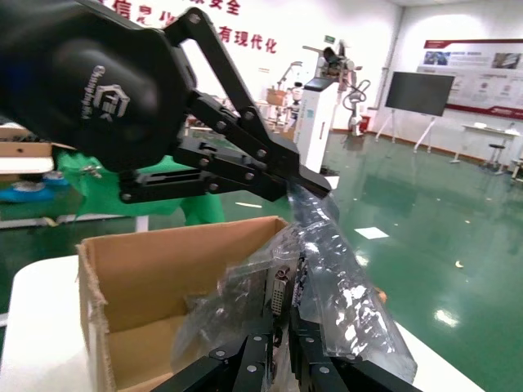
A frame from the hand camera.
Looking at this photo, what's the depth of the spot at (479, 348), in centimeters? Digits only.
161.7
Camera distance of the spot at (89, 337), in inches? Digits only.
14.2
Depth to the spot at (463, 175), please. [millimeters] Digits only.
5222
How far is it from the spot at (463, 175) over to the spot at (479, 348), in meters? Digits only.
4.369
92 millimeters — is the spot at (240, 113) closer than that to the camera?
no
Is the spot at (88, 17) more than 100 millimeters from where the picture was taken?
yes
